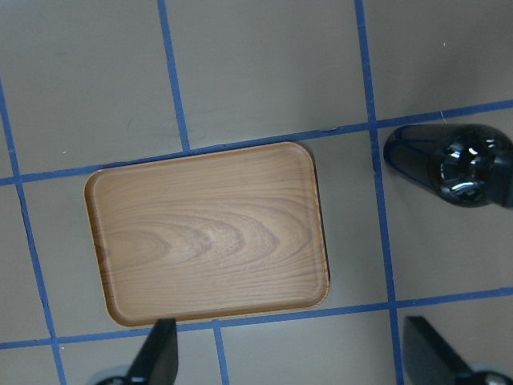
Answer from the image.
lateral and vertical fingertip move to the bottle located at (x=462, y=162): right by 15.4 centimeters, then up by 6.8 centimeters
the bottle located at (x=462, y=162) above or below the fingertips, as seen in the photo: above
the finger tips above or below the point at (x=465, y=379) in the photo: above
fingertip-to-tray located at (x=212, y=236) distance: 34.9 centimeters
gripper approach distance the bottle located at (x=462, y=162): 14.9 centimeters
